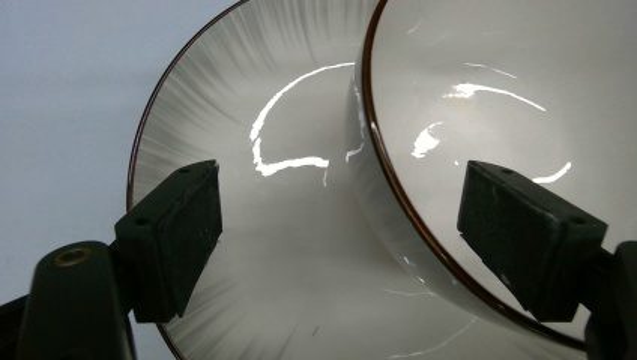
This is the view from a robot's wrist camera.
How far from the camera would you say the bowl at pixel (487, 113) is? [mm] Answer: That's 148 millimetres.
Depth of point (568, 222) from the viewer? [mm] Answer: About 62 millimetres from the camera.
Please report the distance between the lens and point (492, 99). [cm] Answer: 14.6 centimetres, roughly.
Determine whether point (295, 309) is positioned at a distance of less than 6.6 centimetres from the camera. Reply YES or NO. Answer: NO
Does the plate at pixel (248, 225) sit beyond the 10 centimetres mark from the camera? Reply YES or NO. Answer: YES
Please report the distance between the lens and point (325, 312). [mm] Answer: It's about 124 millimetres away.
